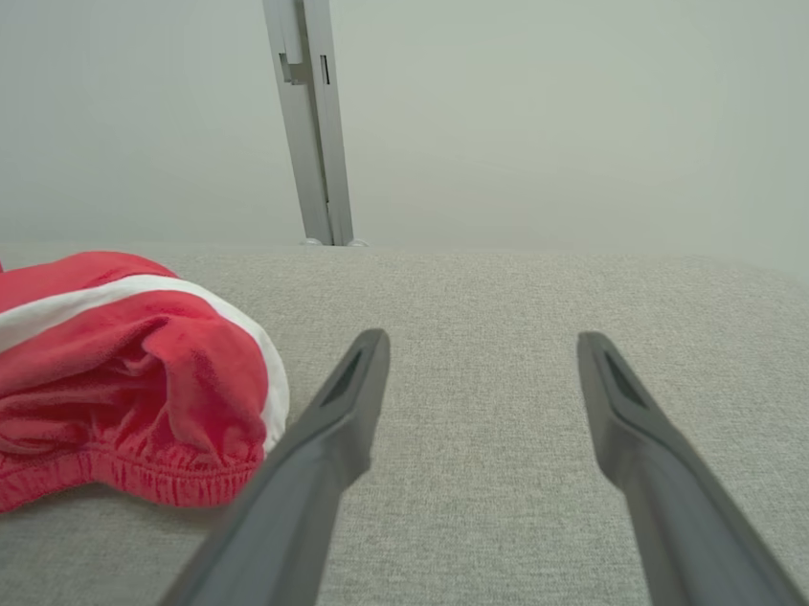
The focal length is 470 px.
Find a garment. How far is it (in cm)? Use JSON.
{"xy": [68, 372], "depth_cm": 16.7}
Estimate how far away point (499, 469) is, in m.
0.225
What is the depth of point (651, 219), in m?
0.734
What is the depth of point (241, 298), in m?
0.341
